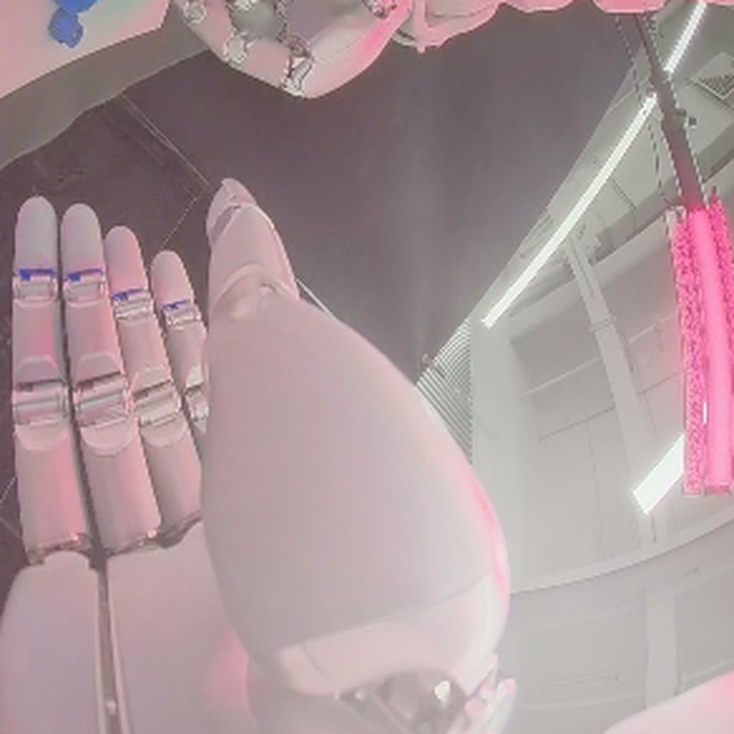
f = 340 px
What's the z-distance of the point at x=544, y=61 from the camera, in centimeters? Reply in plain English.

81.4 centimetres, roughly.

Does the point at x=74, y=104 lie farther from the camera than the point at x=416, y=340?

no

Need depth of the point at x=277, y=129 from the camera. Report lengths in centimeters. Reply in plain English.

Roughly 77.7 centimetres.

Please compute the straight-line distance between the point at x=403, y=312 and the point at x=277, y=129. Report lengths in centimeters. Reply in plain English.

That's roughly 64.3 centimetres.

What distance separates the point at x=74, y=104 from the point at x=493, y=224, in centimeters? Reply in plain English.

I get 114.8 centimetres.

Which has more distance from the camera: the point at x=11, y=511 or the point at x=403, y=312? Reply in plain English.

The point at x=403, y=312 is more distant.

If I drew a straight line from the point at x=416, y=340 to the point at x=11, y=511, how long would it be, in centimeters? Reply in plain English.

approx 125.9 centimetres

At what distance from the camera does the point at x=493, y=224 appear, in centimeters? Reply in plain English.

I'd estimate 108.7 centimetres.

